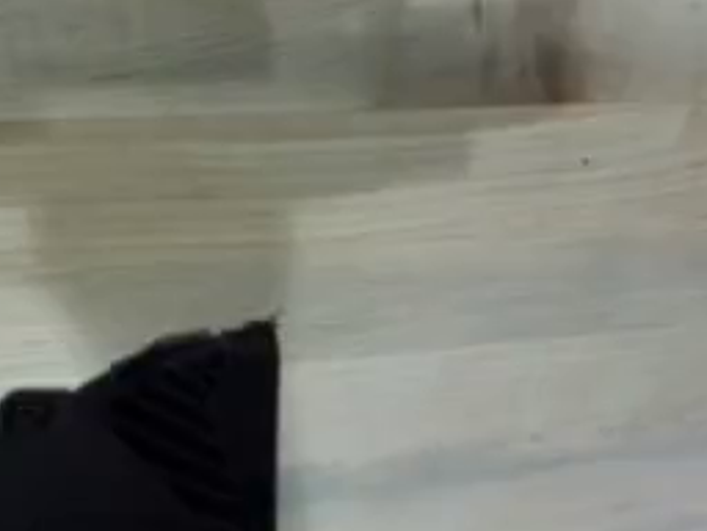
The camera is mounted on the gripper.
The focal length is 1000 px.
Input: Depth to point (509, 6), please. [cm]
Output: about 30.7 cm
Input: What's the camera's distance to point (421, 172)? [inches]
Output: about 12.8 in
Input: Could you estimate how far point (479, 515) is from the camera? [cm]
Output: about 41.7 cm
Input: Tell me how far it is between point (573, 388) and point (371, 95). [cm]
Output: about 15.8 cm
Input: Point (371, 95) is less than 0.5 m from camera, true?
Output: yep
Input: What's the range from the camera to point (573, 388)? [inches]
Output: about 15.7 in
